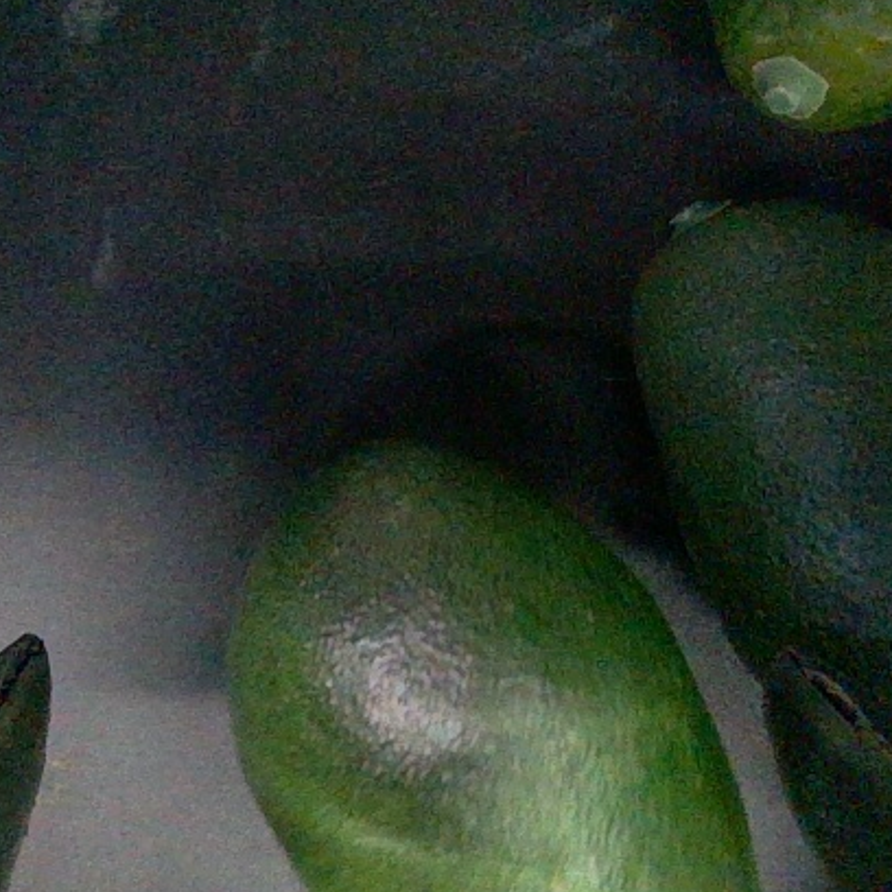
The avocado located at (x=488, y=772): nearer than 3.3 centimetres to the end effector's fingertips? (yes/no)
yes
